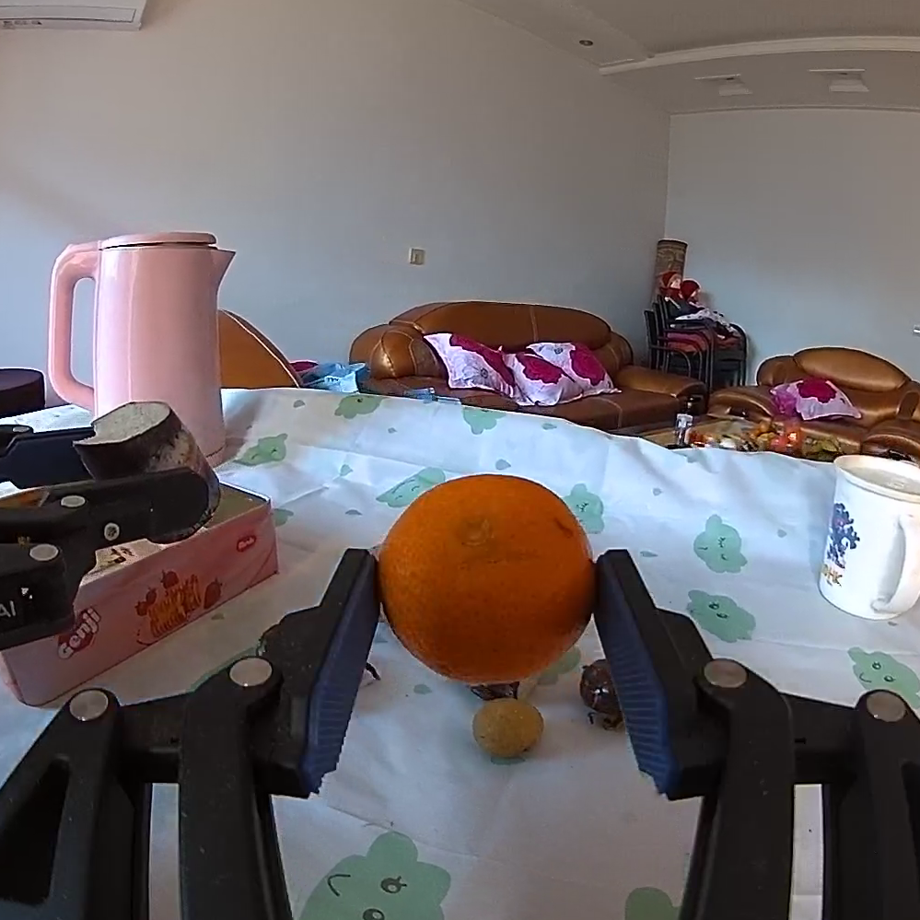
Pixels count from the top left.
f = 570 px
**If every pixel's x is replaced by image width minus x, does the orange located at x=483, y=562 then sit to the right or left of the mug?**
Right

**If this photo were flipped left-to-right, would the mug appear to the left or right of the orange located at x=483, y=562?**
Left

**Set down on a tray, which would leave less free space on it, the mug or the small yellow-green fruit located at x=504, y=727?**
The mug

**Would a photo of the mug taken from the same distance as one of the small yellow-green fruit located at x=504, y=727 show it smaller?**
No

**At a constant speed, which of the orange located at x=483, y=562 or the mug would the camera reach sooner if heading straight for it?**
The orange

